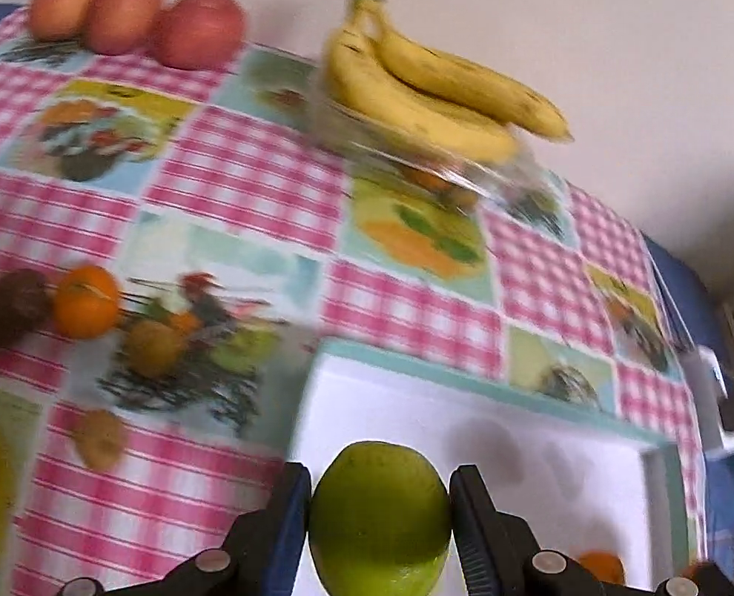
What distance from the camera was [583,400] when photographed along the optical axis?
0.302 metres

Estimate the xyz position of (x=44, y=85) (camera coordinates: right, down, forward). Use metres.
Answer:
(-0.255, -0.180, 0.269)

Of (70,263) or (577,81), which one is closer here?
(70,263)

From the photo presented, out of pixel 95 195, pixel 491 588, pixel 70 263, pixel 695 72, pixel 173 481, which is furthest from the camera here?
pixel 695 72

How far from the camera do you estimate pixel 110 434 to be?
0.161 m

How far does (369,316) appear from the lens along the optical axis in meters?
0.267

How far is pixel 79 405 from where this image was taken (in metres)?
0.178

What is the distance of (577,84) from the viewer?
0.405 m

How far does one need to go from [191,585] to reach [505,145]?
0.353 m

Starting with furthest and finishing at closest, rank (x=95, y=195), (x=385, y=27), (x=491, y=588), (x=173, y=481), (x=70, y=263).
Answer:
(x=385, y=27) > (x=95, y=195) > (x=70, y=263) > (x=173, y=481) > (x=491, y=588)

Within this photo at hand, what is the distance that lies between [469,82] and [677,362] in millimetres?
339

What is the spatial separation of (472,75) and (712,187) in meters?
0.394

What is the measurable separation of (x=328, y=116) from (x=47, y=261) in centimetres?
20.6

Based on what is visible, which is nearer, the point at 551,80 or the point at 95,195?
the point at 95,195

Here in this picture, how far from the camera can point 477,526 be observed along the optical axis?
8.4 cm

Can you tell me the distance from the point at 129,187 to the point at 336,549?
0.244 m

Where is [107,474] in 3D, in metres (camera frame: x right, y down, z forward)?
(-0.116, 0.075, 0.168)

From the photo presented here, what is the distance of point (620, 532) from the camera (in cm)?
25.4

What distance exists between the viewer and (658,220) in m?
0.516

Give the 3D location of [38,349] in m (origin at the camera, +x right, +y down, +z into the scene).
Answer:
(-0.163, 0.020, 0.183)

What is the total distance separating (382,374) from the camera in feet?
0.774

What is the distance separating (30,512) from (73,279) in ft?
0.354

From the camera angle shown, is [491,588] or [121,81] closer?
[491,588]
